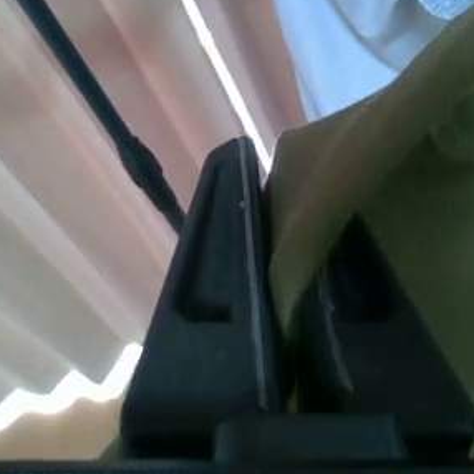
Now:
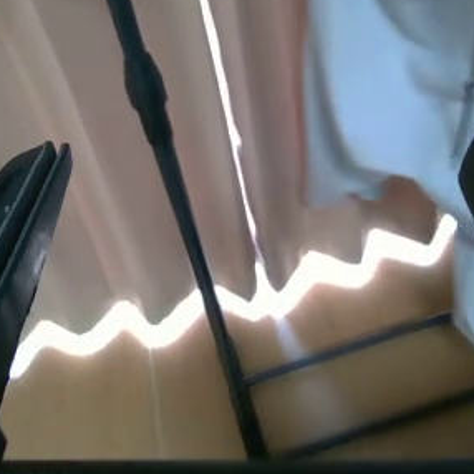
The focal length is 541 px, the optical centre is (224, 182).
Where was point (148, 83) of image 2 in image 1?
[139, 162]
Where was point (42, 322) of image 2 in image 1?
[123, 343]
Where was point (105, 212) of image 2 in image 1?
[159, 247]
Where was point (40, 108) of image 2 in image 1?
[87, 165]
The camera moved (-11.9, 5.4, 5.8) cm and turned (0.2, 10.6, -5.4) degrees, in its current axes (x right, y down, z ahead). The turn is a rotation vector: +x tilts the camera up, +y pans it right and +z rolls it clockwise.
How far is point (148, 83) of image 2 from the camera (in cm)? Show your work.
Same point in image 1: (139, 162)
Lens distortion: small
Without the rotation = (139, 162) rotated by (-0.2, -10.6, 5.4) degrees = (35, 150)
Disparity in x = 35 − 148 = -113 px
Pixels from centre = 35 − 224 = -189 px
Depth = (focal length × move right − pixels from centre × move ahead) ÷ disparity = (541 × (-11.9) − (-189) × 5.8) ÷ (-113) = (-6437.9 − (-1096.2)) ÷ (-113) = -5341.7 ÷ (-113) = 47.3 cm
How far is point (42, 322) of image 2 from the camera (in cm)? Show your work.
Same point in image 1: (123, 343)
Lens distortion: small
Without the rotation = (123, 343) rotated by (-0.2, -10.6, 5.4) degrees = (-2, 339)
Disparity in x = -2 − 42 = -44 px
Pixels from centre = -2 − 224 = -226 px
Depth = (focal length × move right − pixels from centre × move ahead) ÷ disparity = (541 × (-11.9) − (-226) × 5.8) ÷ (-44) = (-6437.9 − (-1310.8)) ÷ (-44) = -5127.1 ÷ (-44) = 116.5 cm
